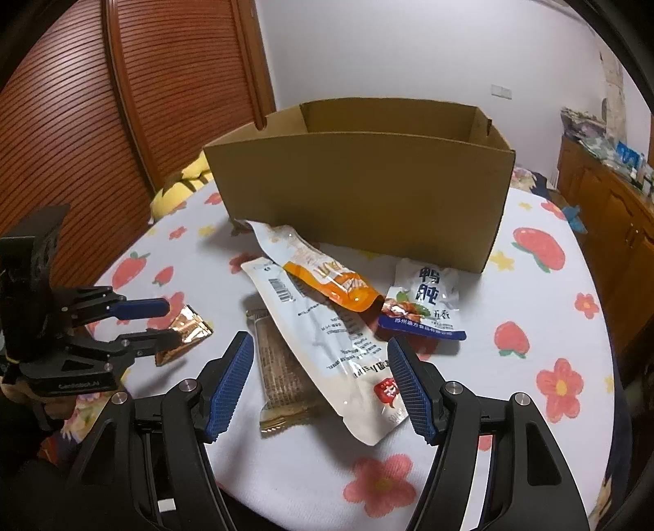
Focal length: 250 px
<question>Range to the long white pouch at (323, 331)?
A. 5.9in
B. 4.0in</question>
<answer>A. 5.9in</answer>
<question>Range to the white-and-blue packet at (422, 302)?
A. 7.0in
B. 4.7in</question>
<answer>A. 7.0in</answer>
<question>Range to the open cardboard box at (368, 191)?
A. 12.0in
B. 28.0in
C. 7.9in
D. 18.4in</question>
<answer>C. 7.9in</answer>
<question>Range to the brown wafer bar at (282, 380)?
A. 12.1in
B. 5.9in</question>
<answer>B. 5.9in</answer>
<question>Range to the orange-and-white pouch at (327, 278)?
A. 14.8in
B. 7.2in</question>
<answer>B. 7.2in</answer>
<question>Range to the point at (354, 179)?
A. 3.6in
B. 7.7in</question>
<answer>B. 7.7in</answer>
